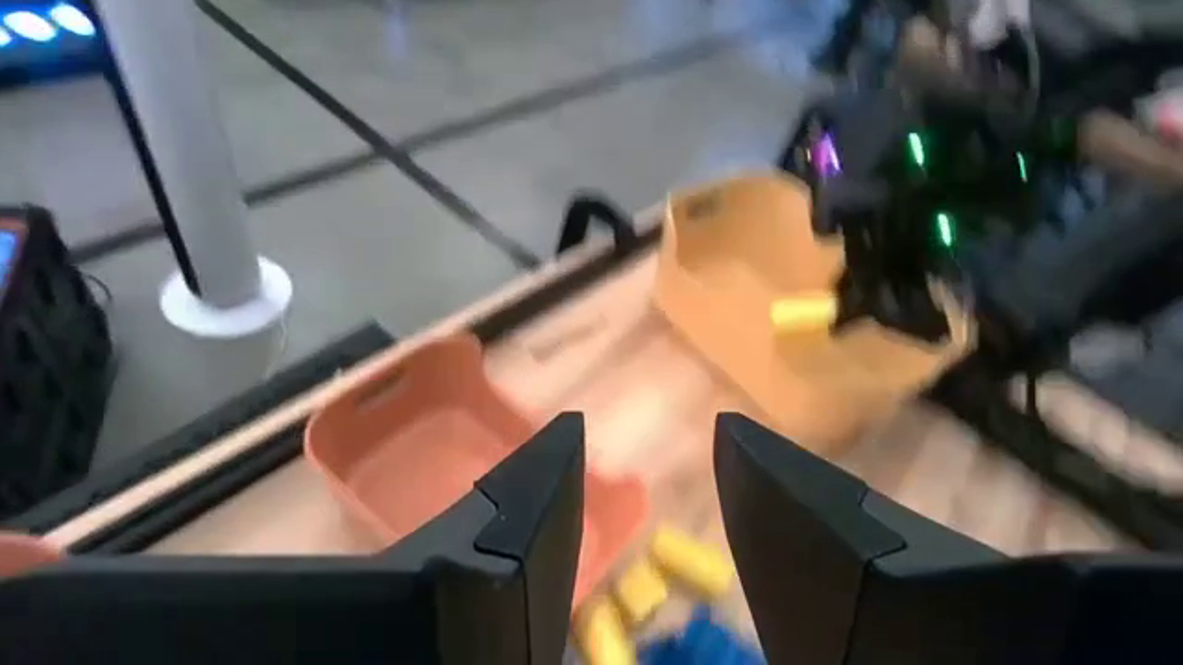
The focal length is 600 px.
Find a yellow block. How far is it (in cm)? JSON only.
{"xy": [692, 560], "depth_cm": 43.0}
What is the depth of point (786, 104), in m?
3.30
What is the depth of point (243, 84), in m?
2.30
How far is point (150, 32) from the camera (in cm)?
102.2
